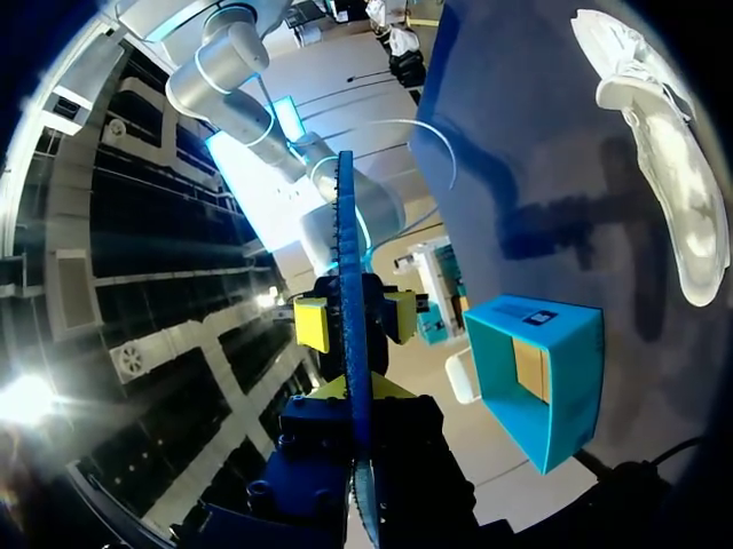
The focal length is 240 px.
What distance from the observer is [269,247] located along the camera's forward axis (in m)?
1.81

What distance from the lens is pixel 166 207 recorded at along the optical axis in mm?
3721

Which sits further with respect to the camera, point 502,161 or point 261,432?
point 261,432

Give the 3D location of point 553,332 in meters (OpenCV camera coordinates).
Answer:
(0.287, 0.078, 0.277)

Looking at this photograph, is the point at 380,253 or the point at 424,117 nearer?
the point at 424,117

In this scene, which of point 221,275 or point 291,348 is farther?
point 291,348

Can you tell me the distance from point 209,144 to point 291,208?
79.0 centimetres

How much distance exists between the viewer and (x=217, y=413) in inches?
139.62

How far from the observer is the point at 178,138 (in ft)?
13.36

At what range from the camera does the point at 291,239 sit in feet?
5.99

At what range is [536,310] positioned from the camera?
1.265 ft

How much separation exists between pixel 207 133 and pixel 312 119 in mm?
6123

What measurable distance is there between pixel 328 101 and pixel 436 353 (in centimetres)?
279.2

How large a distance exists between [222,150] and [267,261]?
18.473 ft

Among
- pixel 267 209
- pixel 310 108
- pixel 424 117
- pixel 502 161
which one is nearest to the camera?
pixel 502 161

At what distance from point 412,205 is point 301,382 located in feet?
19.74

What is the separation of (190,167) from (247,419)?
6.18m

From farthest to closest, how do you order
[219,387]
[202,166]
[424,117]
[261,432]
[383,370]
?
1. [202,166]
2. [261,432]
3. [219,387]
4. [424,117]
5. [383,370]

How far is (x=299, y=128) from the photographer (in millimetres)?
1324

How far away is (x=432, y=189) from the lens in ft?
2.87

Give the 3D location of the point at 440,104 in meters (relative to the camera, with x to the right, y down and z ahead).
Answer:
(0.206, -0.475, 0.503)

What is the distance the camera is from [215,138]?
116.0cm

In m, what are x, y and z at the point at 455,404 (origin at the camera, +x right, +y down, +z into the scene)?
(0.991, 1.345, 2.250)
